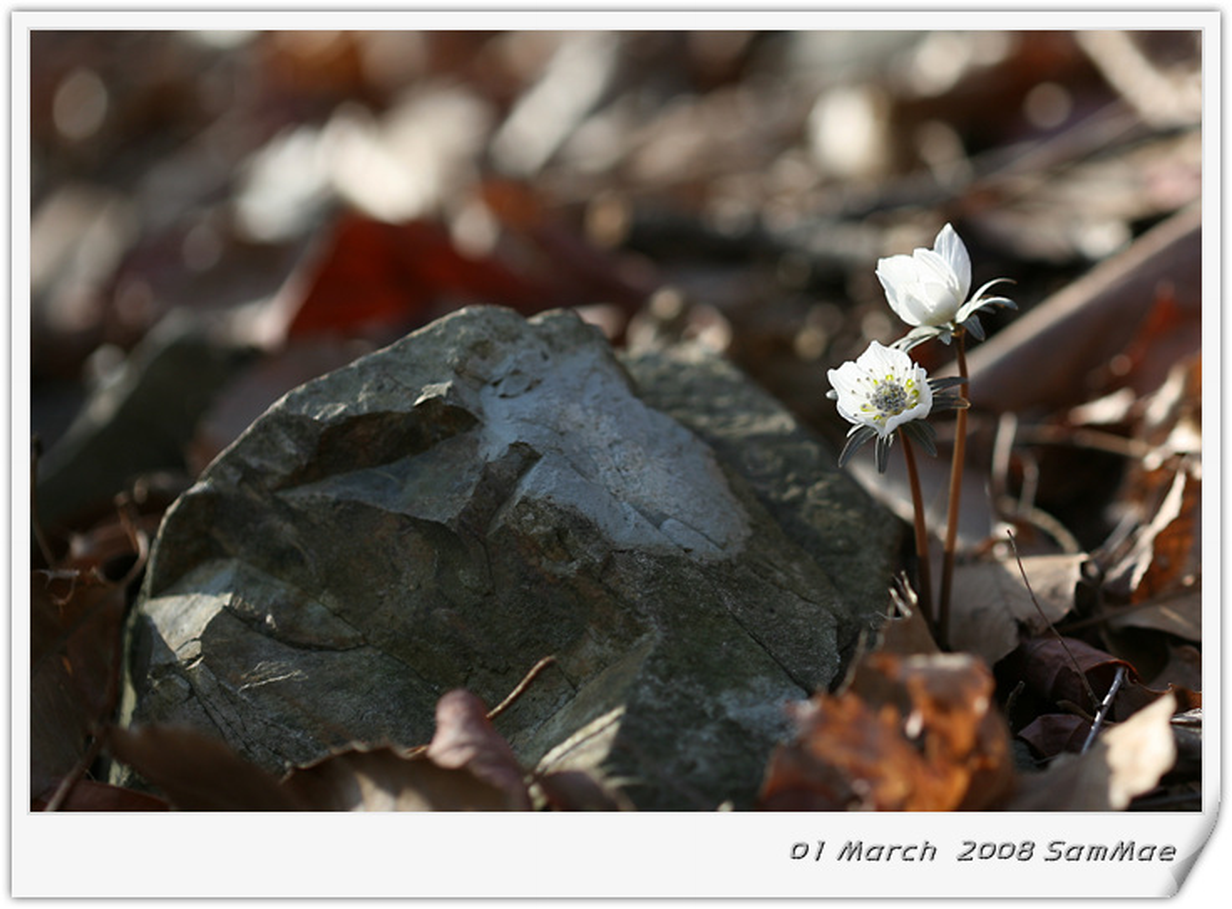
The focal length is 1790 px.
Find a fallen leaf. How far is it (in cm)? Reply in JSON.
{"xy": [392, 280], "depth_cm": 60.4}
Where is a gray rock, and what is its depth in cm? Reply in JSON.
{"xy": [513, 563], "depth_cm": 33.8}
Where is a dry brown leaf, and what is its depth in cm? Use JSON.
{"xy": [896, 740], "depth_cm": 28.7}
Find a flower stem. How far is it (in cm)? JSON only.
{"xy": [954, 496], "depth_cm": 34.2}
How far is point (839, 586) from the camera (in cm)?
35.1
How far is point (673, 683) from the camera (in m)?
0.320
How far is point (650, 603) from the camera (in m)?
0.329
